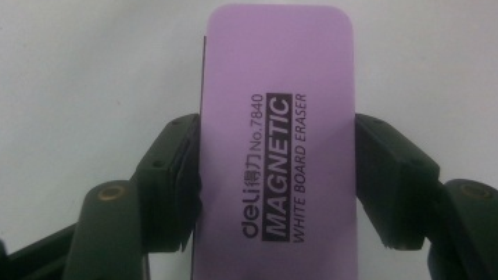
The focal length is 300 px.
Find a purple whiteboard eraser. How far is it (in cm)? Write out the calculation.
Pixel: (275, 236)
Edge pixels: (201, 144), (353, 144)
Span in the image = 353 − 201 = 152 px
Physical span ≈ 4.2 cm
Depth = focal length × physical span / span in the image = 300 × 4.2 / 152 = 8.3 cm
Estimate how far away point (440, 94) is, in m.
0.160
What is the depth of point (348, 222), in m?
0.080
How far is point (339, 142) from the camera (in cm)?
8.3
